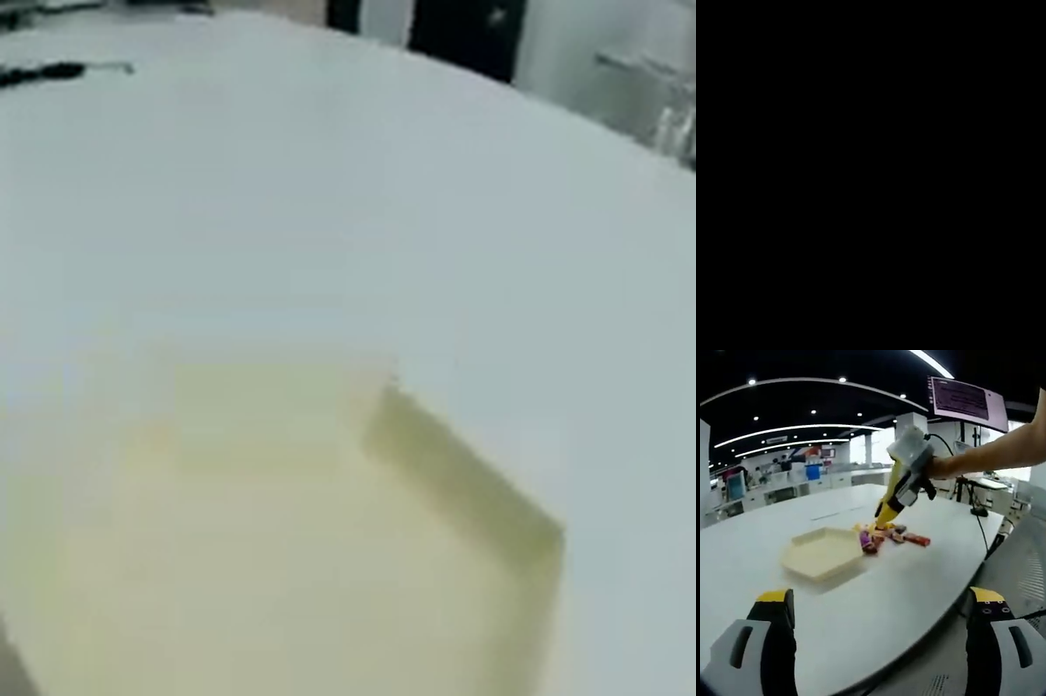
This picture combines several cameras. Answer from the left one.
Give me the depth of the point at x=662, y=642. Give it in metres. 0.274
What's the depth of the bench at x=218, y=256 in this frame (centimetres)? 50.1
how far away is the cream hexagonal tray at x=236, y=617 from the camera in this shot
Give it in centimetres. 24.9
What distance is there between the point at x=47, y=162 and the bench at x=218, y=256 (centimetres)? 27.5
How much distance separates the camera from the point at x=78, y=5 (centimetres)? 573.6
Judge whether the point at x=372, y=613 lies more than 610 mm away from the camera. no
